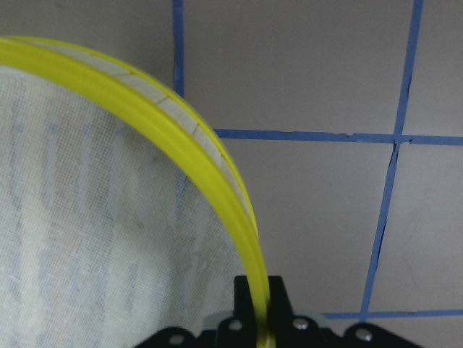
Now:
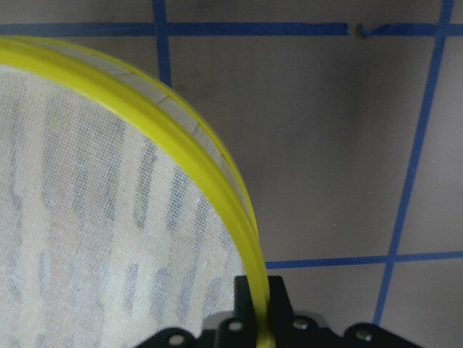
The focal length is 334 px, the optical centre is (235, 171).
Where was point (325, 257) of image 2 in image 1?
hidden
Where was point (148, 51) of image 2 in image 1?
out of view
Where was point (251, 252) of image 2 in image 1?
moved
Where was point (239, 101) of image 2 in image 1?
hidden
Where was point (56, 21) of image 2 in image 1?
out of view
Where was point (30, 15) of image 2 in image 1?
out of view
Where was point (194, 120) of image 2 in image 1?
moved
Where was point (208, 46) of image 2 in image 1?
out of view
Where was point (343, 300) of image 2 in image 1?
out of view
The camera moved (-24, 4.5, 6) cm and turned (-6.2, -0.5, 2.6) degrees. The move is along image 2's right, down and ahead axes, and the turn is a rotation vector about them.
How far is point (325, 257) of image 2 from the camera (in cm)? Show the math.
Same point in image 1: hidden, so can't triangulate
Estimated depth ≈ 37.2 cm
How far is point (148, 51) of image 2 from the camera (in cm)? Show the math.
Same point in image 1: out of view, so can't triangulate
Estimated depth ≈ 27.3 cm
